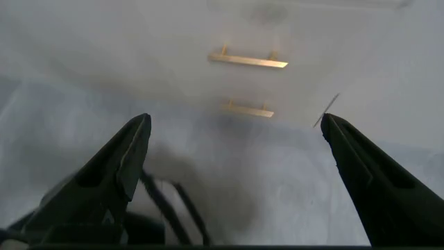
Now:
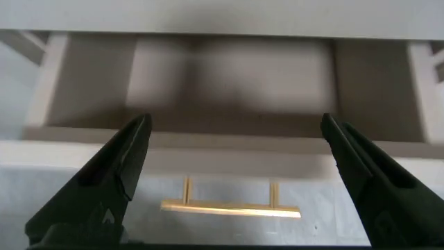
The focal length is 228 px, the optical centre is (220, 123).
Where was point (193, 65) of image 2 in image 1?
hidden
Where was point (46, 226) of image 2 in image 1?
on the gripper
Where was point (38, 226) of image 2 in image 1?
on the gripper
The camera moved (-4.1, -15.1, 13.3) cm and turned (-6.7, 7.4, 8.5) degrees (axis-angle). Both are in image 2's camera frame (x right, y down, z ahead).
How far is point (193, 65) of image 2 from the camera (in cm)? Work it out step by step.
In image 1: hidden, so can't triangulate
Depth ≈ 32.5 cm
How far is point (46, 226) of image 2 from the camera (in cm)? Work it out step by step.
In image 1: it moves with the camera, so can't triangulate
Depth ≈ 6.1 cm
